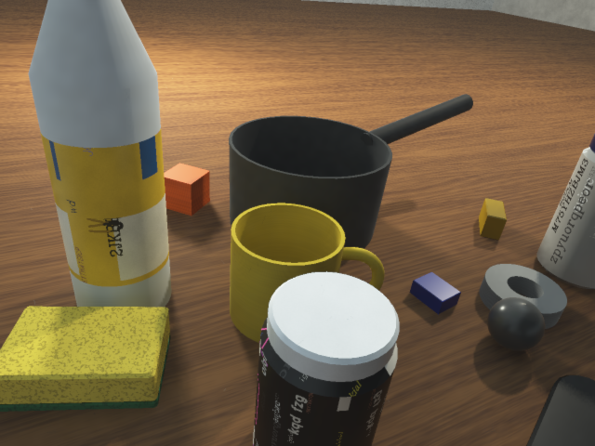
How far off is the jar at [324, 362] from whoever took this picture in cm? Reply in plain English. Maybe 19.7 centimeters.
How far off is the sponge at [85, 359] from whoever took this picture in cm? Reply in plain English. Maybe 28.6 centimeters.
How far off is the mug at [284, 243] from whoever took this picture in cm? Reply in plain English. Maybe 40.4 centimeters.
